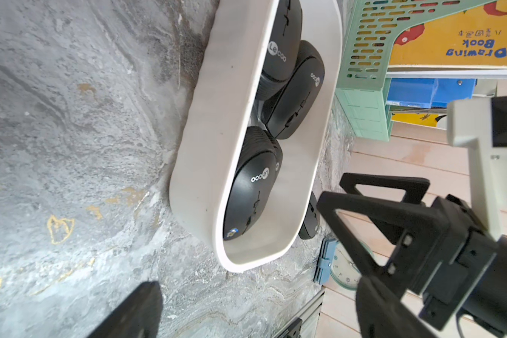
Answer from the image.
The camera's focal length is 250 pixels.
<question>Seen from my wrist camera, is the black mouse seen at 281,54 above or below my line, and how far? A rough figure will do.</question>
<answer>58mm up.</answer>
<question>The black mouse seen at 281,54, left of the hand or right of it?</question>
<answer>Right.</answer>
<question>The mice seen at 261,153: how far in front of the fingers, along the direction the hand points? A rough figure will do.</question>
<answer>109mm.</answer>
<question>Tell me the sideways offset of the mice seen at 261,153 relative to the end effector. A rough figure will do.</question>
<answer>2mm to the right.</answer>
